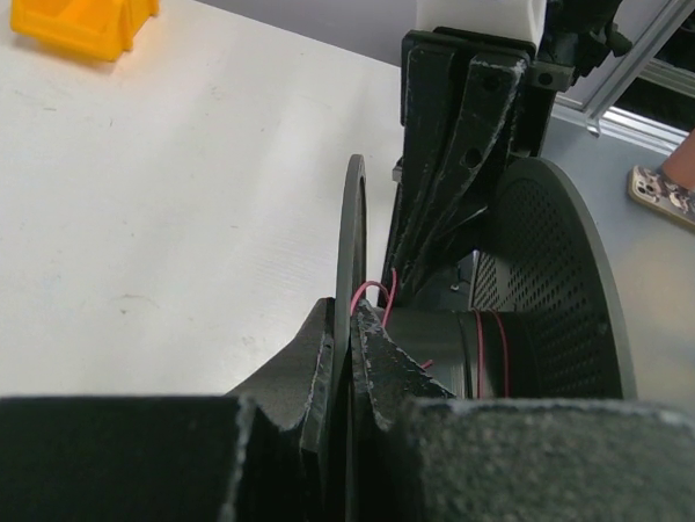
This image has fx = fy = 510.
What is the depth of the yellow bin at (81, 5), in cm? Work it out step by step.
Physical size ≈ 17.5 cm
Edge pixels: (12, 12), (156, 12)
Size in pixels = 156 - 12 = 144 px
Depth = focal length × physical size / size in pixels = 510 × 17.5 / 144 = 62.0 cm
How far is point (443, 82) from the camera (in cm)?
22.8
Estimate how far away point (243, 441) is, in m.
0.03
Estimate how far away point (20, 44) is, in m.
0.61
